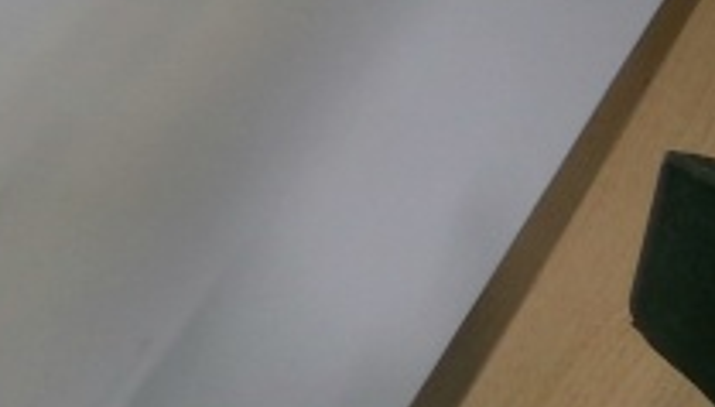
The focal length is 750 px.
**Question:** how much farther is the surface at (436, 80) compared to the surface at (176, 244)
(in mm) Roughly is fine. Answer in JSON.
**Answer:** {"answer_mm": 23}

